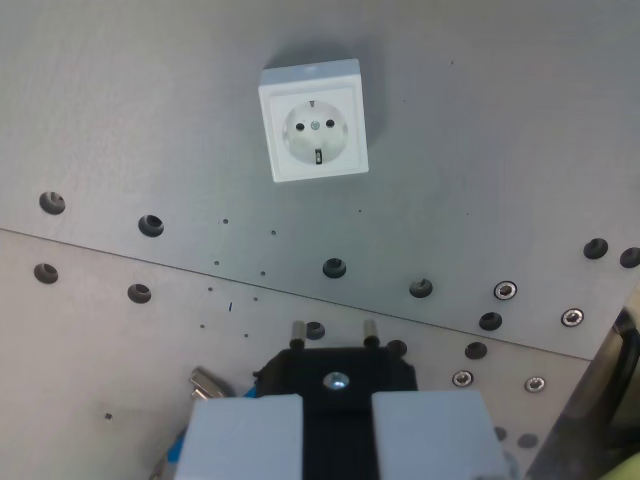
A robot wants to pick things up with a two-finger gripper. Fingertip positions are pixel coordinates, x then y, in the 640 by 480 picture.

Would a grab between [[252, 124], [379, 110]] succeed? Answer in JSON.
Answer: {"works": true}

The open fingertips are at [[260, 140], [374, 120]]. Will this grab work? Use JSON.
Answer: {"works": true}

